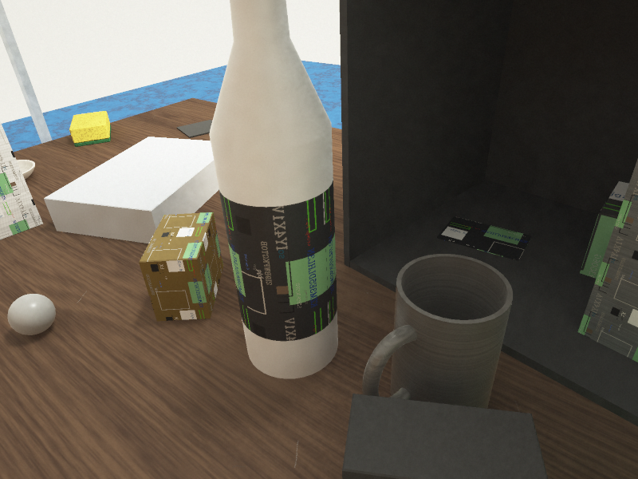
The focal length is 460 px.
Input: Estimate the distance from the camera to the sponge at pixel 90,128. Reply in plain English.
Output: Measured from the camera, the sponge at pixel 90,128 is 81.3 cm away.
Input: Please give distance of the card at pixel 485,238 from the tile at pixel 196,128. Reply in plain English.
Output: The straight-line distance between the card at pixel 485,238 and the tile at pixel 196,128 is 59.3 cm.
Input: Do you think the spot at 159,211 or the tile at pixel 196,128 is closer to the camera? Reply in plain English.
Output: Comparing the spot at 159,211 and the tile at pixel 196,128, the smaller distance from the camera belongs to the spot at 159,211.
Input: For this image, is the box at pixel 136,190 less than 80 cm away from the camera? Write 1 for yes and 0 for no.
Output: 1
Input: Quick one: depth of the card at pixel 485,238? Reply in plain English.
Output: The card at pixel 485,238 lies at roughly 49.4 cm from the camera.
